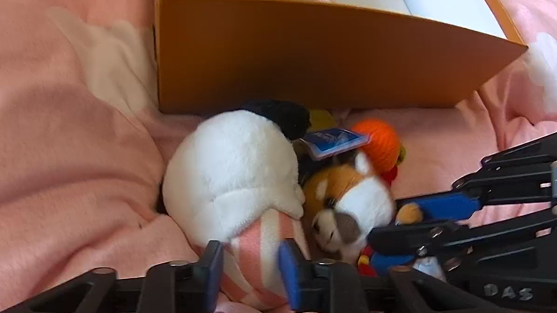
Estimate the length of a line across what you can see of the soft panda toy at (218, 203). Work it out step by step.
True size ≈ 7.5 cm
Edge pixels: (163, 203), (302, 205)
Size in the image = sqrt((302 - 163)^2 + (205 - 203)^2) = 139 px
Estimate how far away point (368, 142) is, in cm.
21.6
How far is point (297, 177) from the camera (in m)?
0.211
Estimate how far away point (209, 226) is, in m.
0.166
